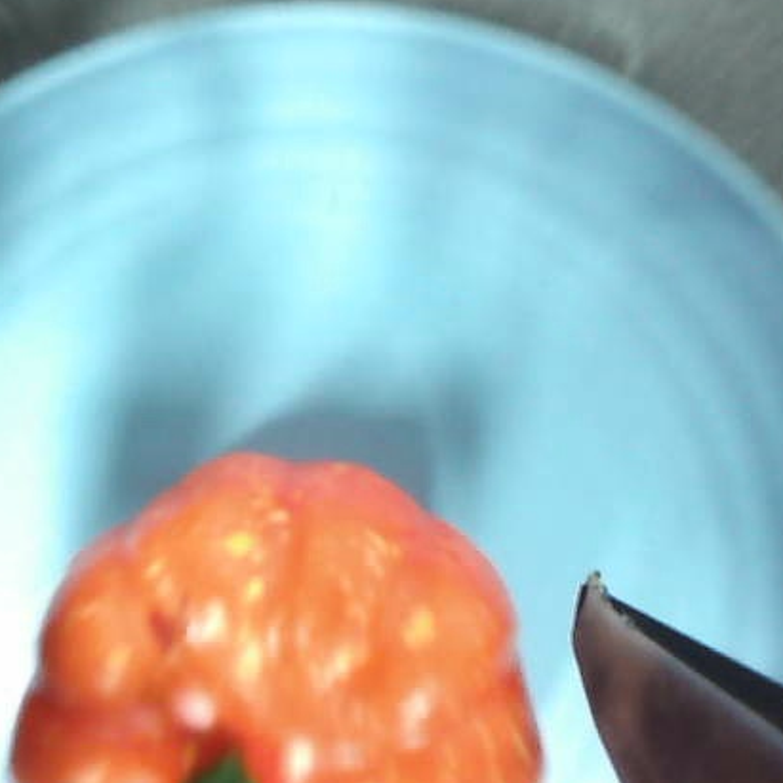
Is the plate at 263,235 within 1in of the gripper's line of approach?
no

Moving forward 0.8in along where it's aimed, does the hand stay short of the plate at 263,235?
yes

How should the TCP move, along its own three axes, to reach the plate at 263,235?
You'd move 0.2cm to the left, 5.0cm up and 4.8cm forward.

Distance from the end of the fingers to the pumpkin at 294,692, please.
Looks like 2.4cm.

